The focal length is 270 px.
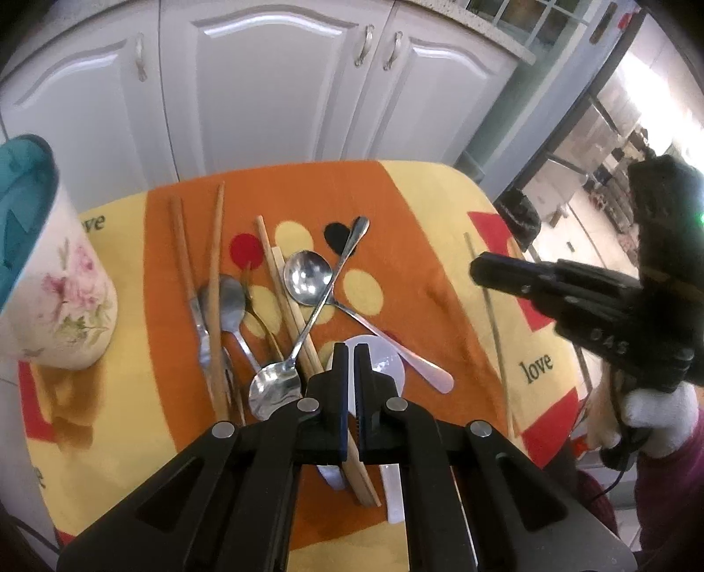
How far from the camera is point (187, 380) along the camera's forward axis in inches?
5.95

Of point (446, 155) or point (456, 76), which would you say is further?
point (446, 155)

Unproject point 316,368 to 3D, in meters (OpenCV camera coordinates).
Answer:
(-0.021, 0.053, 0.174)

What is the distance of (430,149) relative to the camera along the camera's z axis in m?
0.766

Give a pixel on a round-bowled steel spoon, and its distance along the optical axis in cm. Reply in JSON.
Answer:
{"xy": [303, 273], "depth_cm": 19.0}

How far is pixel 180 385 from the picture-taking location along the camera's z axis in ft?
0.486

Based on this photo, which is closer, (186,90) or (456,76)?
(186,90)

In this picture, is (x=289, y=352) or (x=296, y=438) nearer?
(x=296, y=438)

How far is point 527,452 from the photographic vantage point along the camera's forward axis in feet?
0.590

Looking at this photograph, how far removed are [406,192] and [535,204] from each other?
1730 millimetres

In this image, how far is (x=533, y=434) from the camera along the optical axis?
0.190 meters

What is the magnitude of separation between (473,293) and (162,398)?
27.7 cm

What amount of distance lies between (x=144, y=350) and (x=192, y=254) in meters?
0.086

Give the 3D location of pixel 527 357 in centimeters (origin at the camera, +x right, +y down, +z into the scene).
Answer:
(18.5, 7.1, 22.9)

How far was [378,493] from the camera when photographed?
0.483 feet

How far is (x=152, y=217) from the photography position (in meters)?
0.196

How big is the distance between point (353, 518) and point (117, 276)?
0.844ft

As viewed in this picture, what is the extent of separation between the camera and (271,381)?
14.9 cm

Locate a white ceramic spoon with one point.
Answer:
[387,365]
